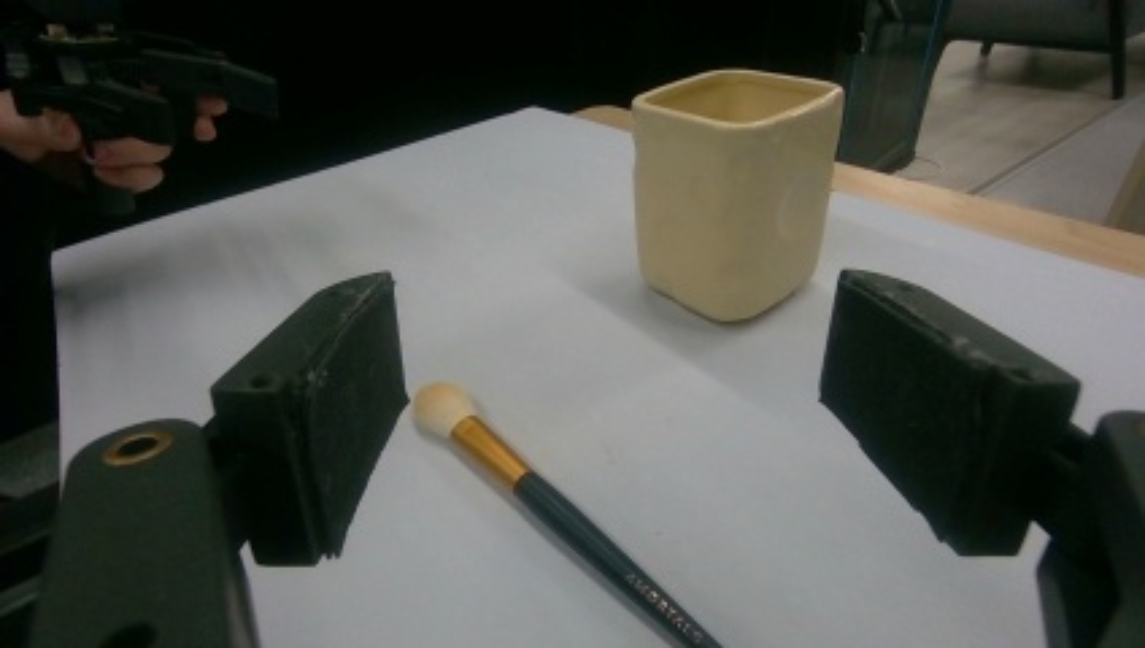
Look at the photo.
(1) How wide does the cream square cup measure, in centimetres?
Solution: 9.7 centimeters
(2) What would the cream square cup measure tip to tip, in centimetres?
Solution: 14.0 centimeters
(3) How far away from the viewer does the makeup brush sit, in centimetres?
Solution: 21.9 centimeters
